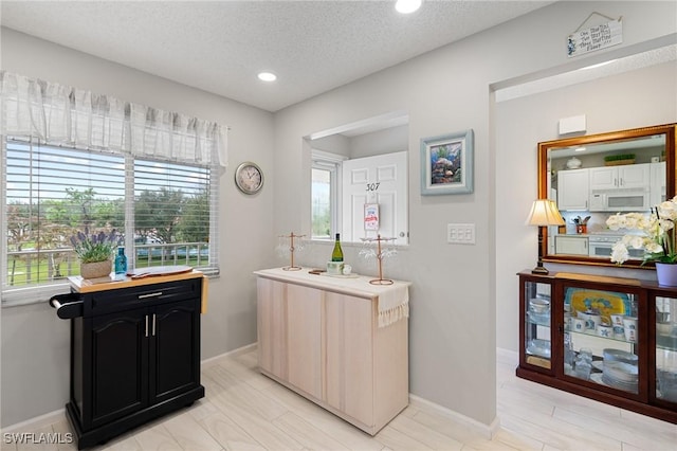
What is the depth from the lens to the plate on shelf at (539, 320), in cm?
267.8
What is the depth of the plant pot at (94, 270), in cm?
205.1
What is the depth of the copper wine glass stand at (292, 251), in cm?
314.3
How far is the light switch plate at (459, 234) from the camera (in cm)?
206.4
